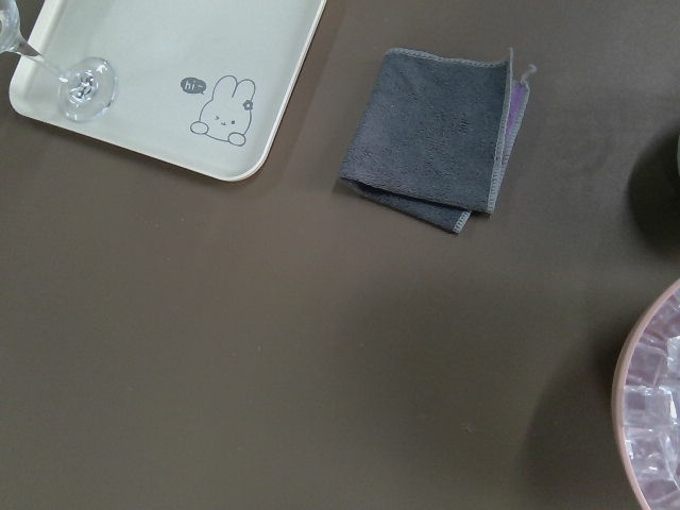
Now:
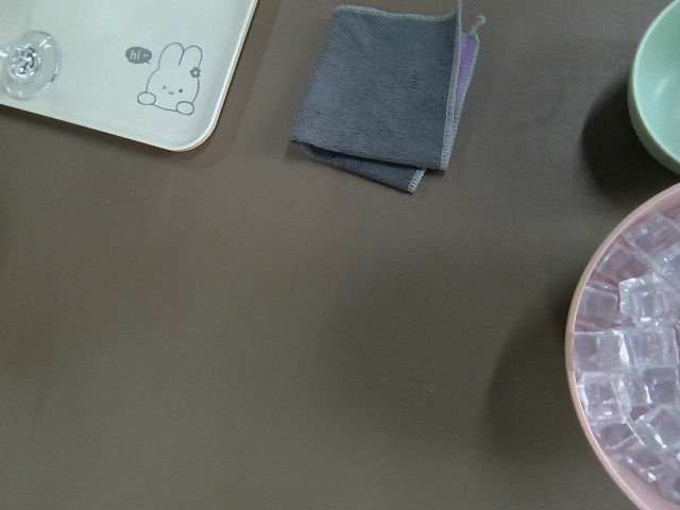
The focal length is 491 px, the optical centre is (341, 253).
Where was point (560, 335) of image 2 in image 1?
[604, 385]
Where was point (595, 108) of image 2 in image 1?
[642, 160]
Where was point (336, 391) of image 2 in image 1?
[375, 424]
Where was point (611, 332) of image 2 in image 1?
[659, 388]
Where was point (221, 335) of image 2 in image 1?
[263, 362]
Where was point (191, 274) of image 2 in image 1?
[236, 301]
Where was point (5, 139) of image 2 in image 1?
[60, 160]
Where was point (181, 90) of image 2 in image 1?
[233, 122]
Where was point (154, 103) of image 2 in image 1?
[207, 133]
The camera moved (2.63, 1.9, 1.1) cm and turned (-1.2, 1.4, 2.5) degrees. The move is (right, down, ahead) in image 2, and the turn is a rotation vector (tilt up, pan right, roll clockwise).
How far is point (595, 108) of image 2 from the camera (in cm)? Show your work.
In image 1: (642, 160)
Lens distortion: small
Corrected for the turn = (642, 160) rotated by (1.2, -1.4, -2.5) degrees = (623, 138)
Shift in y = 138 - 108 = 30 px
Pixels from centre = 138 - 253 = -115 px
Depth = (focal length · move down - pixels from centre · move ahead) / shift = (491 · 1.9 - (-115) · 1.1) / 30 = (932.9 - (-126.5)) / 30 = 1059.4 / 30 = 35.3 cm
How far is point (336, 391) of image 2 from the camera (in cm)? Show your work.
In image 1: (375, 424)
Lens distortion: small
Corrected for the turn = (375, 424) rotated by (1.2, -1.4, -2.5) degrees = (370, 411)
Shift in x = 370 - 336 = 34 px
Pixels from centre = 370 - 341 = 29 px
Depth = (focal length · move right - pixels from centre · move ahead) / shift = (491 · 2.63 - 29 · 1.1) / 34 = (1291.33 - 31.9) / 34 = 1259.43 / 34 = 37.0 cm
